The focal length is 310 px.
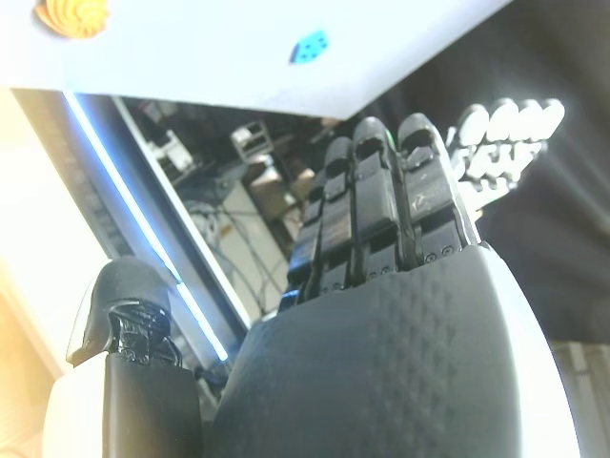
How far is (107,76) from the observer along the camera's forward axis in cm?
28.0

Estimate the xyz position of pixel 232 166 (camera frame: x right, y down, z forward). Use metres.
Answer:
(-0.420, -0.342, 1.397)

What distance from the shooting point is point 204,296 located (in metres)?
0.529

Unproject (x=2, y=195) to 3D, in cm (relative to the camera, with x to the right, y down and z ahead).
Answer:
(-43.3, -6.5, 40.8)

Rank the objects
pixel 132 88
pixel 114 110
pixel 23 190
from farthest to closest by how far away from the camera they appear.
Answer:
pixel 114 110 > pixel 23 190 > pixel 132 88

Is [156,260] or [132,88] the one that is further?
[156,260]

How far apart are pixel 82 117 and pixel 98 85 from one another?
286 mm

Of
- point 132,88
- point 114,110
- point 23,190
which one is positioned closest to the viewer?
point 132,88

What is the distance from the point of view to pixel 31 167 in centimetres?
42.7

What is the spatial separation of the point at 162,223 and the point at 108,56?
306 millimetres

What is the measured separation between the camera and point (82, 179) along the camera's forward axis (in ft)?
1.492

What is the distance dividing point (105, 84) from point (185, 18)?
0.317ft

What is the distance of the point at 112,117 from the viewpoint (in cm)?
54.5

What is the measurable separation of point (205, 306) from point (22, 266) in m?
0.245

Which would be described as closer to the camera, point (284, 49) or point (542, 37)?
point (284, 49)

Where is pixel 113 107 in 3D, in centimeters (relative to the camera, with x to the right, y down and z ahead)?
(-38.0, -24.3, 55.6)

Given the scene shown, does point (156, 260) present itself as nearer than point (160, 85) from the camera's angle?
No

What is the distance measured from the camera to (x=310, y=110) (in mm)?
632

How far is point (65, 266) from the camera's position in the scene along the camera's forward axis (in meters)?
0.422

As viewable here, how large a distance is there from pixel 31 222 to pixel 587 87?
0.982 metres

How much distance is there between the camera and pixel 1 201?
0.406 meters

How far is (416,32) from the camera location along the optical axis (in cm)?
56.6

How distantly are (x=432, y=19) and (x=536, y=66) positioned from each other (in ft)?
0.920
